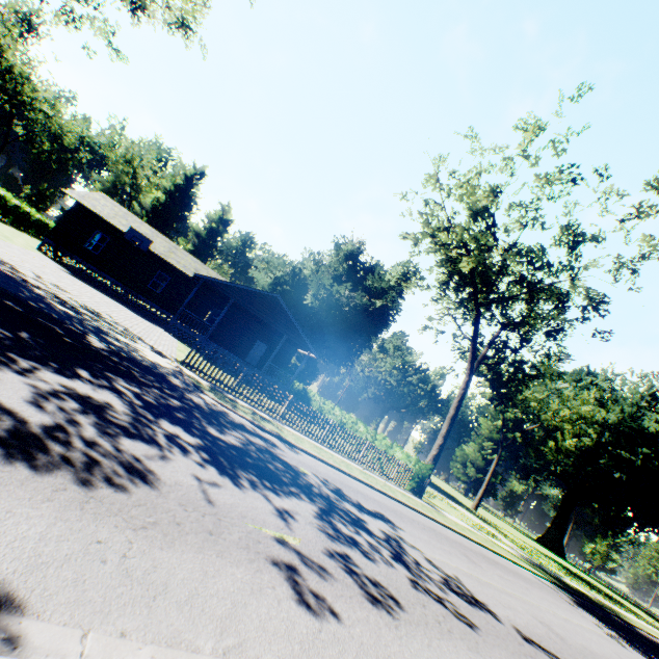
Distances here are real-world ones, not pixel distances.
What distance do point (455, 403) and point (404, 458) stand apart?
5529 mm

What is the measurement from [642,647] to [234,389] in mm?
23090

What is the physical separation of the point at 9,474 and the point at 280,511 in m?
3.81

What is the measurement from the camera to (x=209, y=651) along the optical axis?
2485 mm

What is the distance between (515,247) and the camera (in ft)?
62.9

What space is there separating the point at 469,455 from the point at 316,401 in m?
49.8

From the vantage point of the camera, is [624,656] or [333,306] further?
[333,306]

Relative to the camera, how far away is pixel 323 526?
6189 mm

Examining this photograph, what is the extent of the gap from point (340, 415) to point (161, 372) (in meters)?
19.5

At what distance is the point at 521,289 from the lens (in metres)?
22.0

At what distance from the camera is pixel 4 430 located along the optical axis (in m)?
3.44

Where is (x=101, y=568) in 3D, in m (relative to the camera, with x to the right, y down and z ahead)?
(-1.79, 1.87, 2.60)

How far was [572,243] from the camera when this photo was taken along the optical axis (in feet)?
60.6

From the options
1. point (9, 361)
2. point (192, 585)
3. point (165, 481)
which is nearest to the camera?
point (192, 585)

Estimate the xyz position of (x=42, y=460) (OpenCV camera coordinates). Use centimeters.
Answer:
(-289, 133, 335)

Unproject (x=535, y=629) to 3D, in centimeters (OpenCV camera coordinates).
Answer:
(498, 724, 799)

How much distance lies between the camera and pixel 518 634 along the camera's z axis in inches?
270

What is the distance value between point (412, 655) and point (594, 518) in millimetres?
104341

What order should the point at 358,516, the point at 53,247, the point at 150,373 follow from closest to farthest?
the point at 358,516 → the point at 150,373 → the point at 53,247

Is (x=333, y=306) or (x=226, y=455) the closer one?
(x=226, y=455)

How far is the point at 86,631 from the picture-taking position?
212 cm

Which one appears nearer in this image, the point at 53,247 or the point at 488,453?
the point at 53,247

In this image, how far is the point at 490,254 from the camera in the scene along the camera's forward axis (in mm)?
23736
